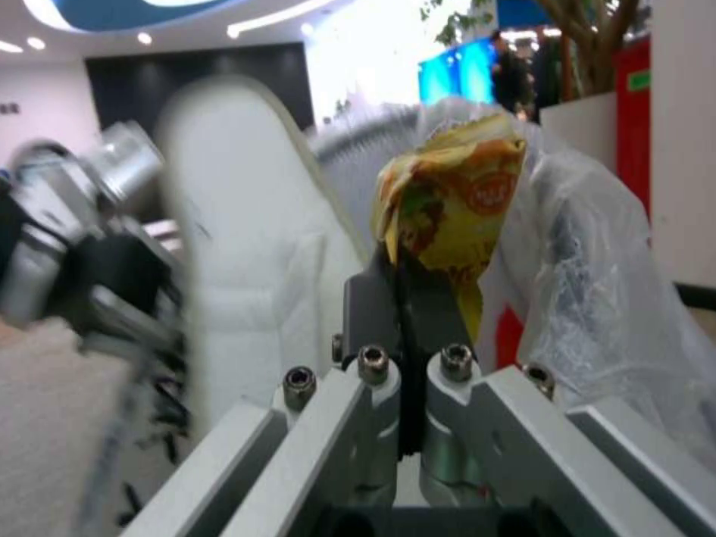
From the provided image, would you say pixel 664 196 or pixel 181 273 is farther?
pixel 664 196

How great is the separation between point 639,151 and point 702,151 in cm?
23.5

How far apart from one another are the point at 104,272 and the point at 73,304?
0.02m

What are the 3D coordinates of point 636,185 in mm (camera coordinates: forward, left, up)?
(1168, -902, 203)

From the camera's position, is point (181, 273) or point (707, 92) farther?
point (707, 92)

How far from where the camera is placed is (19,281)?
14.7cm

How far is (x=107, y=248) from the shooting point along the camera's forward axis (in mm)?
157

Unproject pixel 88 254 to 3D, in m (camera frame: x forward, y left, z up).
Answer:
(0.156, 0.117, 0.005)

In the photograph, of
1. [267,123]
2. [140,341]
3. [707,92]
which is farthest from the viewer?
[707,92]

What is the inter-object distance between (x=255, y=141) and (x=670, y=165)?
1.21m

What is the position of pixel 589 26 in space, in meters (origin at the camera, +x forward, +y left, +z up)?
(1.402, -0.904, 0.707)

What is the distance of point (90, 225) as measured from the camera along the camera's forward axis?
0.17 meters

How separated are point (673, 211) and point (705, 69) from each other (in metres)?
0.28

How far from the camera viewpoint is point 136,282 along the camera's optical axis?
16.0 centimetres

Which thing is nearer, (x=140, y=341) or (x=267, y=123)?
(x=140, y=341)

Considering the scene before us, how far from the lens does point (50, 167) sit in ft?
0.53

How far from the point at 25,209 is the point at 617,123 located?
1495 mm

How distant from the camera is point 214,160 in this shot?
0.19 meters

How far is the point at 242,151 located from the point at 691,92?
120.2cm

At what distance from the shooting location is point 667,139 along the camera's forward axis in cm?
97.8

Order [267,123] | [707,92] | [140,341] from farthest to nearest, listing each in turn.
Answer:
[707,92]
[267,123]
[140,341]

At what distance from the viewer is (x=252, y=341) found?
0.534 ft

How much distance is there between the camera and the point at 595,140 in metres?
1.32
